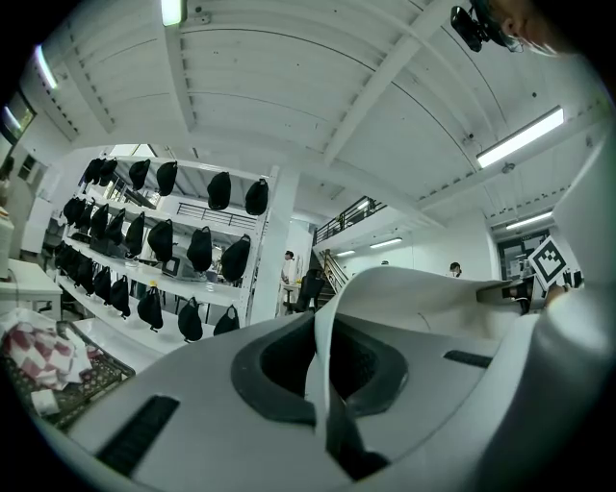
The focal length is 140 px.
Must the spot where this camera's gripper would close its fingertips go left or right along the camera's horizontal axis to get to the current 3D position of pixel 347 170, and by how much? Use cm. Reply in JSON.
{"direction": "right", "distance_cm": 51.5}

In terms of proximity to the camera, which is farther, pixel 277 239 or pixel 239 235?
pixel 277 239

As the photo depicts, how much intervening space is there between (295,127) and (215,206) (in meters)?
1.382

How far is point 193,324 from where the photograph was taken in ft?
1.959

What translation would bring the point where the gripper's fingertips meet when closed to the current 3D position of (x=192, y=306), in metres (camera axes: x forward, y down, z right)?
(0.518, 0.288, -0.656)

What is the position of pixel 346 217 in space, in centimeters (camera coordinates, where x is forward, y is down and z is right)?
(543.5, -100.6, 134.6)

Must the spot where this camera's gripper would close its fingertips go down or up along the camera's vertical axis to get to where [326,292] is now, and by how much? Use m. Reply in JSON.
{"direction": "down", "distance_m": 1.499}

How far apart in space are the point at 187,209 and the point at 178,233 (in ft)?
21.518

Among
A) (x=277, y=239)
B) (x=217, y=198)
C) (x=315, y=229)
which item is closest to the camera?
(x=217, y=198)

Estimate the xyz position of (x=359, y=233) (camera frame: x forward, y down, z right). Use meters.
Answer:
(4.106, -0.287, 1.415)

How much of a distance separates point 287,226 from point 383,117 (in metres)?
1.560

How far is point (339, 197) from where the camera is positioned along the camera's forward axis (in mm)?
7397

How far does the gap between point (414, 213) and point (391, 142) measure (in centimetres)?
152.2

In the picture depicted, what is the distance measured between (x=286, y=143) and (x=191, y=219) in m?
1.516

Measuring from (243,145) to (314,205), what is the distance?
5810 millimetres

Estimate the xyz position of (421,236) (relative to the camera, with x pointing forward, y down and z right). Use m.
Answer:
(3.355, -0.186, 2.951)

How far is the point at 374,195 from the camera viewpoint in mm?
2124

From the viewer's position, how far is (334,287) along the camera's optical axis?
468.5cm

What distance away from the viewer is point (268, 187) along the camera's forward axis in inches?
36.37

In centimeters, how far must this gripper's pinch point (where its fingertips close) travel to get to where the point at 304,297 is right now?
237.0

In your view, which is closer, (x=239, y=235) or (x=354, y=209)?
(x=239, y=235)

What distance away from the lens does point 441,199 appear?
1929 mm

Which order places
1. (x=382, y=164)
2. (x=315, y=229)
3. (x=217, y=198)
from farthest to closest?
(x=315, y=229), (x=382, y=164), (x=217, y=198)

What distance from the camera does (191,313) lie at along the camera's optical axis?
600 millimetres

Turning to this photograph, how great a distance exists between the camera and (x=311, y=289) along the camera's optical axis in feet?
7.777

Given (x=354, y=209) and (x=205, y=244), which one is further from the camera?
(x=354, y=209)

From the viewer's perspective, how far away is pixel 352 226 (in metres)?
4.475
